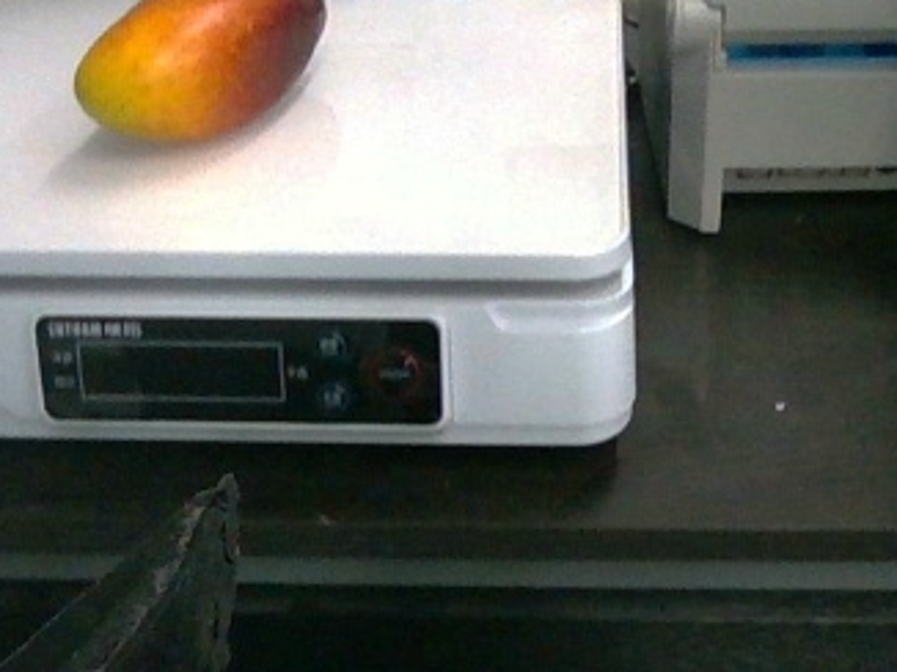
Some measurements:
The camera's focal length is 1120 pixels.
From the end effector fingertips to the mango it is 34 centimeters.
